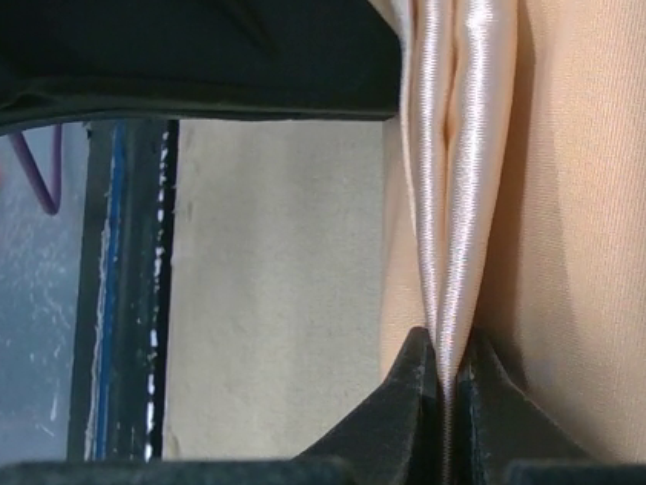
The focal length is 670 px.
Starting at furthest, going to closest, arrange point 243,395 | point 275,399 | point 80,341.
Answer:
point 80,341 → point 243,395 → point 275,399

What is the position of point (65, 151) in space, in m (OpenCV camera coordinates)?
(-0.163, -0.058, 0.476)

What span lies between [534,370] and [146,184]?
0.27m

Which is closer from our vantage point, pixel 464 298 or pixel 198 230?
pixel 464 298

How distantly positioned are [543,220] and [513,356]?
29mm

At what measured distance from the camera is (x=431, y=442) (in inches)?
3.21

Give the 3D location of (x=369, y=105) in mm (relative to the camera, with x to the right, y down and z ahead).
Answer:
(11, -30, 149)

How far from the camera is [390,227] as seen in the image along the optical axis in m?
0.18

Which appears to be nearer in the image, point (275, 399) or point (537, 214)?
point (537, 214)

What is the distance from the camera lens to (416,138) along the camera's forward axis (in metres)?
0.14

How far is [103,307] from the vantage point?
380mm

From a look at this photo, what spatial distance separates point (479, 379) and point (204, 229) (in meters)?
0.20

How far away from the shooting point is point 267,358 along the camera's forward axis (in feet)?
0.78

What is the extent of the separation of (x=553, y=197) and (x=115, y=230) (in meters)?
0.30

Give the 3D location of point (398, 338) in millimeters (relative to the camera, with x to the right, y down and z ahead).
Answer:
(18, 23, 161)

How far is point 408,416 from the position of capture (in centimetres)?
9.1

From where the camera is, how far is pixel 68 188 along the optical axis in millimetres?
463

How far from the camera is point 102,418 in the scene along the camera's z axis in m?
0.37

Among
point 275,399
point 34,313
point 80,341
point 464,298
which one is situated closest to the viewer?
point 464,298

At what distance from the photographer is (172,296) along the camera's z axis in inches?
12.42

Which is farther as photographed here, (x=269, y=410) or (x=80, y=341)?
(x=80, y=341)

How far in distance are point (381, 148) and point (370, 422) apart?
116mm

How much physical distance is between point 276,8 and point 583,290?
8.2 cm
